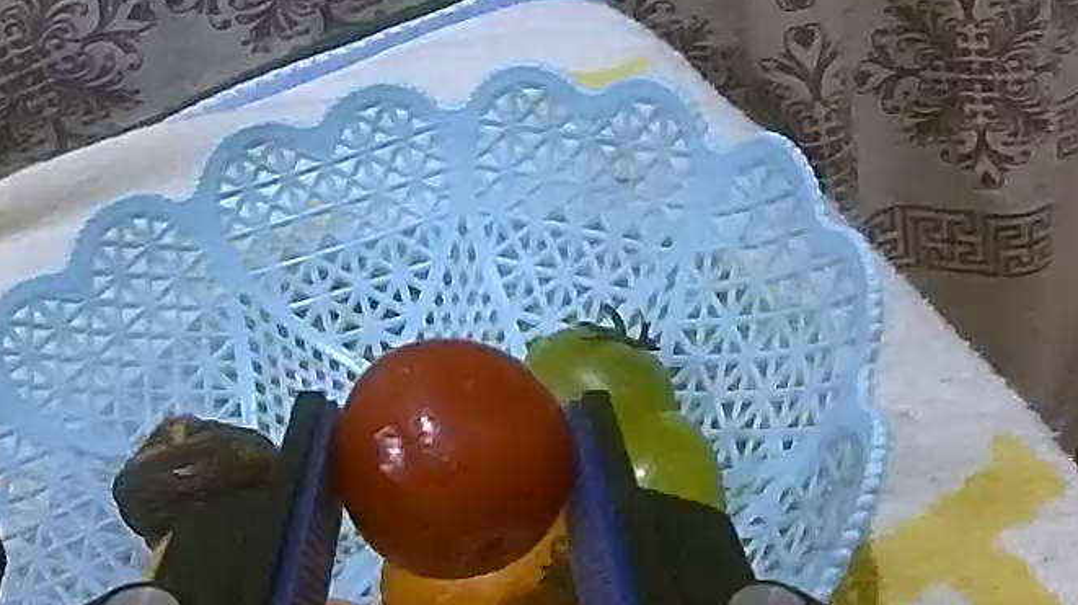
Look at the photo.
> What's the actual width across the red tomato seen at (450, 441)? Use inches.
1.1
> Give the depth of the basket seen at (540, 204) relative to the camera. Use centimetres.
25.6
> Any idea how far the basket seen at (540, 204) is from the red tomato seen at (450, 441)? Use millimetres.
152
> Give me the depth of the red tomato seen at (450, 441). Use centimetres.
10.8
